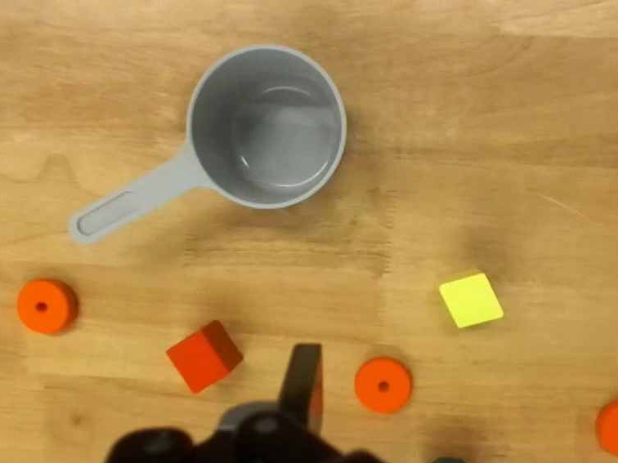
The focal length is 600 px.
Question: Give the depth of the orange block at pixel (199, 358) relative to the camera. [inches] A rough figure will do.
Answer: 14 inches

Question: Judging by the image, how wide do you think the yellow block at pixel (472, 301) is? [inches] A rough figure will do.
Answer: 1 inch

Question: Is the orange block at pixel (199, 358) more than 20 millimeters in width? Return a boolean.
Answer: True

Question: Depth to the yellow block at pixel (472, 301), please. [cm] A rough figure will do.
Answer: 35 centimeters

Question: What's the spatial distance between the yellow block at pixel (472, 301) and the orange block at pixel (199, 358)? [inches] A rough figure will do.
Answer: 7 inches

